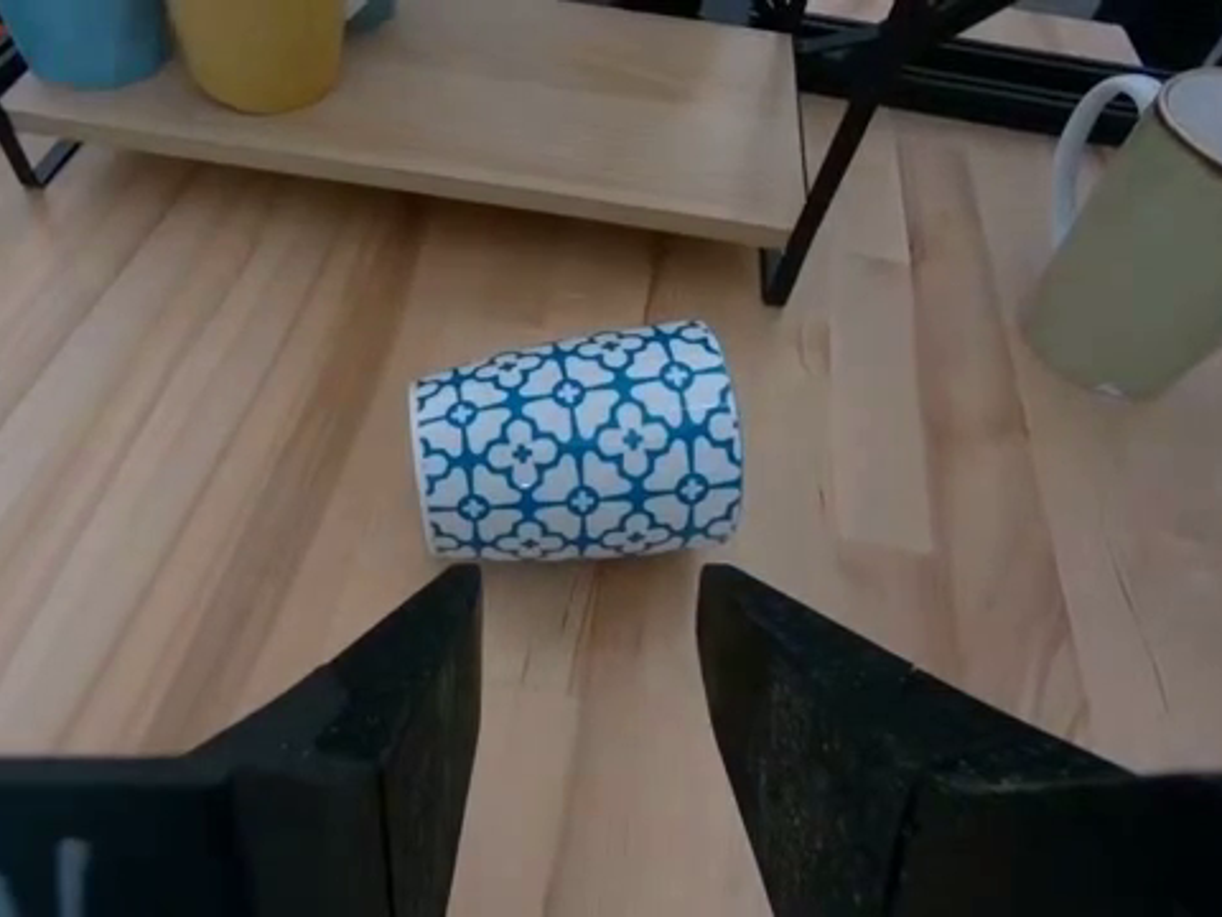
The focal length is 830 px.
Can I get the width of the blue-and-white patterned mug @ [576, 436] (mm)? 74 mm
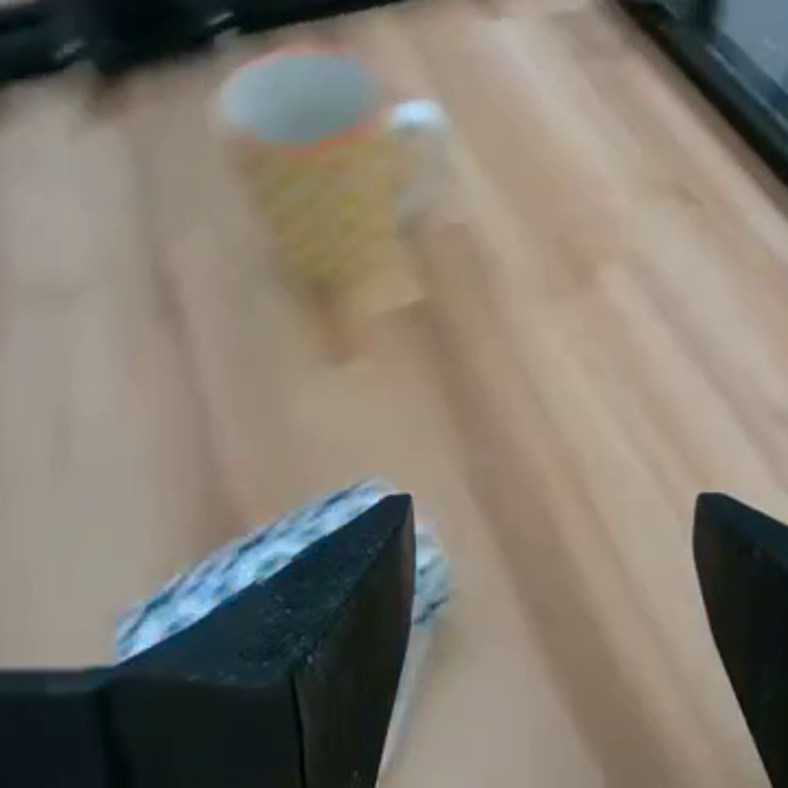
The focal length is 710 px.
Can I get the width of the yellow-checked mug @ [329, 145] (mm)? 103 mm
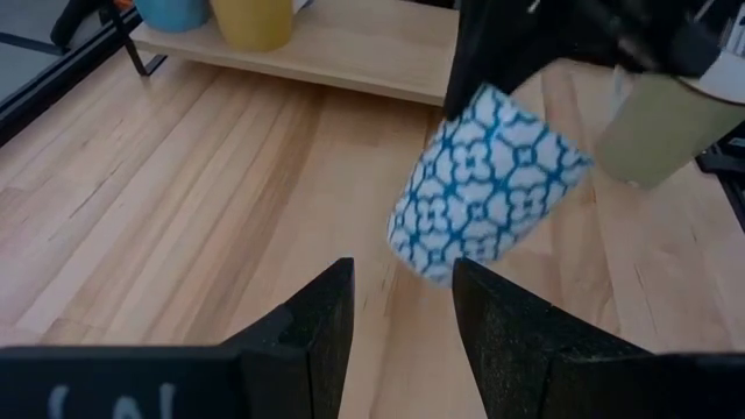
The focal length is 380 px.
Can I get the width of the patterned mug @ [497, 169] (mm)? 73 mm
